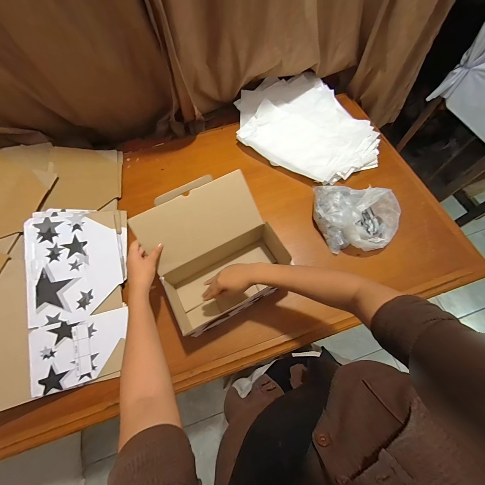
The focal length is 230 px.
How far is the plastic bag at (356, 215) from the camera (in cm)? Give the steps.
Edge pixels: (312, 215), (400, 215)
True size ≈ 24.4 cm
Size in the image = 400 - 312 = 88 px
Depth = focal length * true size / size in the image = 230 * 24.4 / 88 = 63.8 cm
